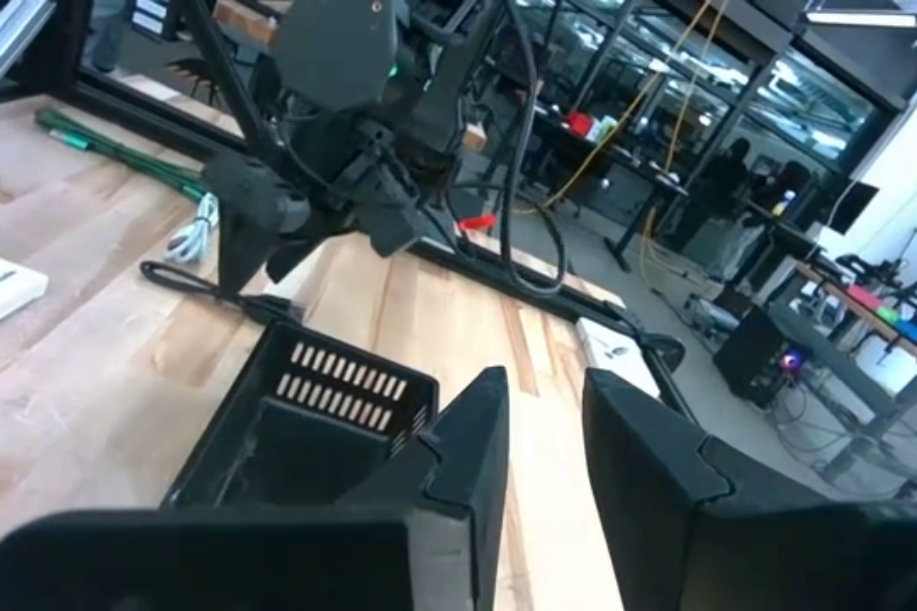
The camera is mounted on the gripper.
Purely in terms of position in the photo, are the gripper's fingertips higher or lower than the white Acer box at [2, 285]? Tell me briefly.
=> In the photo, the gripper's fingertips appear lower than the white Acer box at [2, 285].
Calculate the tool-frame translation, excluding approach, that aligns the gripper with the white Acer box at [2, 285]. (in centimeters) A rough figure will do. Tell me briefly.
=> It's 29 centimeters left and 4 centimeters down.
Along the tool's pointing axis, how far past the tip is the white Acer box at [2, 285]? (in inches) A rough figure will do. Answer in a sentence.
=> Along the tool axis, the white Acer box at [2, 285] sits beyond the tool tip by 8 inches.
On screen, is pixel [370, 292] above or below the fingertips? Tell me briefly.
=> In the image, pixel [370, 292] is above the fingertips.
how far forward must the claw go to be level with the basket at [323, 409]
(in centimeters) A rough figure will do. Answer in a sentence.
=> Only counting the approach direction, the basket at [323, 409] is forward of the fingertip plane by 21 centimeters.
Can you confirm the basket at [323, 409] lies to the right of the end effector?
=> no
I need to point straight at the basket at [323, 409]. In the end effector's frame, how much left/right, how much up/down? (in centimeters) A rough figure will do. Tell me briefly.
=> The gripper should go 13 centimeters left and 14 centimeters down.
